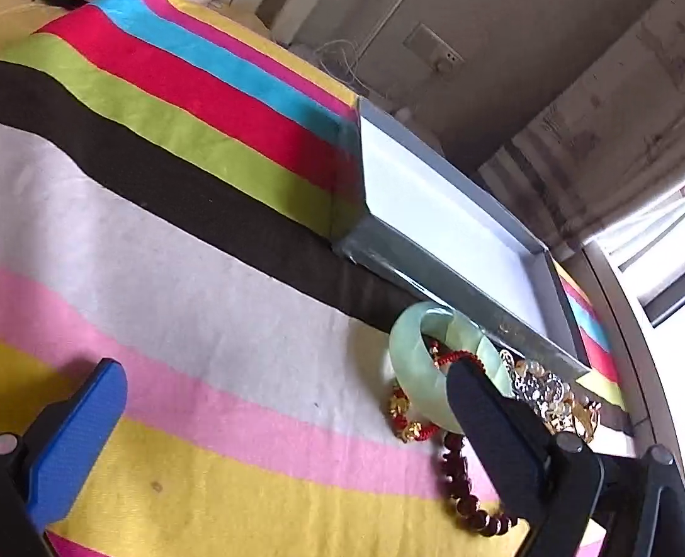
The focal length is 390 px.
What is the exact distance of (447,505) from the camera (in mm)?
161

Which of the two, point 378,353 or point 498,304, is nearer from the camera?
point 378,353

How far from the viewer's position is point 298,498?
122 mm

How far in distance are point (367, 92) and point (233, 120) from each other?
812mm

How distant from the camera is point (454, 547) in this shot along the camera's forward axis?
149mm

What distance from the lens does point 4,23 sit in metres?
0.323

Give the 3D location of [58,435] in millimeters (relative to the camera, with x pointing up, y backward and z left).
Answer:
(-36, -63, 60)

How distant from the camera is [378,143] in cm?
32.5

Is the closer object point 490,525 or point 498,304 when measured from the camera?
point 490,525

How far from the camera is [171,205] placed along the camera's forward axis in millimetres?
159

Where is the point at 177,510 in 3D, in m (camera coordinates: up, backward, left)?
(-0.072, -0.095, 0.047)

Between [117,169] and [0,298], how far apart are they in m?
0.084

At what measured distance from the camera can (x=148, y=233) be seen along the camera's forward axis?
14.3 cm

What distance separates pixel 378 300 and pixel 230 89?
18.4 cm

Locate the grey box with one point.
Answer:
(446, 274)

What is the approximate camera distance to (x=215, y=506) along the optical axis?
103 mm

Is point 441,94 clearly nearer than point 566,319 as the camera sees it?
No

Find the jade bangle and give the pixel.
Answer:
(415, 381)

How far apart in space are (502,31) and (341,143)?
94.3 centimetres
